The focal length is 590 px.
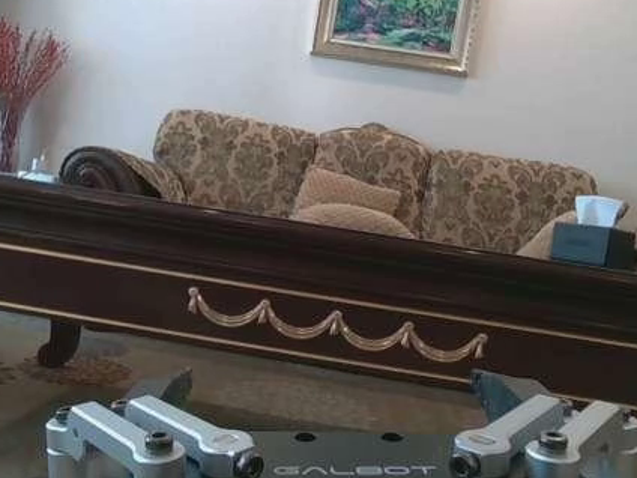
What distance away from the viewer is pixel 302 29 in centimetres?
306.1

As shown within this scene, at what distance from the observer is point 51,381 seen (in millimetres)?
1524

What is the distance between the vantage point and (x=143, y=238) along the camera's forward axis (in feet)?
2.96

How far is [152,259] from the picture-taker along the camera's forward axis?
35.63 inches

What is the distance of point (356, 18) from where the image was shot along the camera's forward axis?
3042 millimetres

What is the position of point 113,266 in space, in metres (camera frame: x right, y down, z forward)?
(-0.320, 0.044, 0.909)

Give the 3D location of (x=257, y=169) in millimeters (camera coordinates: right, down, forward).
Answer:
(-285, -325, 2747)

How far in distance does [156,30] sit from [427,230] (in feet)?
5.80

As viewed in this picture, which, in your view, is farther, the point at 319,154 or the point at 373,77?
the point at 373,77

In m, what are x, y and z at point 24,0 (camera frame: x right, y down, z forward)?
(-1.584, -1.285, 3.126)

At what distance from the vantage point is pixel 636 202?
2.95 m

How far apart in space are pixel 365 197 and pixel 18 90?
73.54 inches

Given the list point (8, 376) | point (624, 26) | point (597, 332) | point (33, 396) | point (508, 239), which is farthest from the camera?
point (624, 26)

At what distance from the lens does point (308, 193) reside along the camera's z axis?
2.66 m

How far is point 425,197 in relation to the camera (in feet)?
9.02

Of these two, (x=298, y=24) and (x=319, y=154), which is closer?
(x=319, y=154)

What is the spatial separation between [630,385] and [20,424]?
1.17m

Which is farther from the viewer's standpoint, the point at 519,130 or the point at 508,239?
the point at 519,130

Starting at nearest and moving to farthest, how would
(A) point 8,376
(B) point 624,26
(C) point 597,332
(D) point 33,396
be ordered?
1. (C) point 597,332
2. (D) point 33,396
3. (A) point 8,376
4. (B) point 624,26

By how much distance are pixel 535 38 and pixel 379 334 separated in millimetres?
2608

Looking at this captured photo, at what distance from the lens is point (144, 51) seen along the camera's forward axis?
310.0 cm

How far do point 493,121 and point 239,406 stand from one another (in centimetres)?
210.3

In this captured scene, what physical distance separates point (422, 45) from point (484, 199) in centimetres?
90.5
